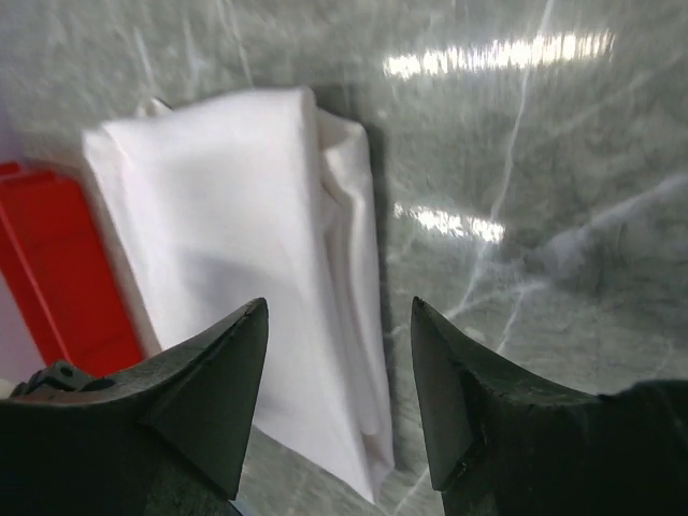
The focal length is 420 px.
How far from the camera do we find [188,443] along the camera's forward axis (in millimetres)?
79

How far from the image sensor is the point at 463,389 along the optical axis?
0.249 ft

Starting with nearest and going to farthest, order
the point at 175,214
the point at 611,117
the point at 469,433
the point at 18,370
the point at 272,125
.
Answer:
the point at 469,433 < the point at 611,117 < the point at 272,125 < the point at 175,214 < the point at 18,370

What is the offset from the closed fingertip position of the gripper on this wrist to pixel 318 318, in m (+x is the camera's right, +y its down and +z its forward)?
(-0.011, 0.012, 0.057)

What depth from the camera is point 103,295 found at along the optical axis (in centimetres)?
51.6

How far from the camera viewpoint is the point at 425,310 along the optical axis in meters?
0.129

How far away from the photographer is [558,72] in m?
0.125

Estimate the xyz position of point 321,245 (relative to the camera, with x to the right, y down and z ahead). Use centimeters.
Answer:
(-1.4, -0.5, 19.2)

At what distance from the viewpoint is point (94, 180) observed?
17.31 inches

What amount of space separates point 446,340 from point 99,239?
0.515 m

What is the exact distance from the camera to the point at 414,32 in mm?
150

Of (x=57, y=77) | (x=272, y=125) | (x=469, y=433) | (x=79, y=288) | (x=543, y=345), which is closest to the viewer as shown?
(x=469, y=433)

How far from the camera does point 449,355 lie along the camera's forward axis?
0.304 feet

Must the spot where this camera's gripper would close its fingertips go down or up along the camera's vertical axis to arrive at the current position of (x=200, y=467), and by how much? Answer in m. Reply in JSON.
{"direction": "down", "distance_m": 0.025}

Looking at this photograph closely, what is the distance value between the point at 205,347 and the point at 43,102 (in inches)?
19.98

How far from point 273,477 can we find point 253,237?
11.38 inches

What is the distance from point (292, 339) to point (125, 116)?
237 mm

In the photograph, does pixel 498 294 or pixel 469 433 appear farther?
pixel 498 294

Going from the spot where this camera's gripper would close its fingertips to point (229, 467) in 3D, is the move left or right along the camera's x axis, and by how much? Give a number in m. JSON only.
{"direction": "left", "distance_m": 0.026}

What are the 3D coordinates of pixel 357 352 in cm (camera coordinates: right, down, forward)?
(0.2, 5.0, 22.0)

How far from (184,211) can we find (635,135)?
0.784ft

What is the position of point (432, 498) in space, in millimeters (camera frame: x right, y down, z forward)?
(47, 141, 245)

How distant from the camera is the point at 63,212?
1.535 feet

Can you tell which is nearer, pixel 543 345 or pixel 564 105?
pixel 564 105

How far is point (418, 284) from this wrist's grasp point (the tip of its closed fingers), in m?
0.056

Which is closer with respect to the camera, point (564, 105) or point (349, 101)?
point (564, 105)

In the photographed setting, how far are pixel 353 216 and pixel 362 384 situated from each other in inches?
3.67
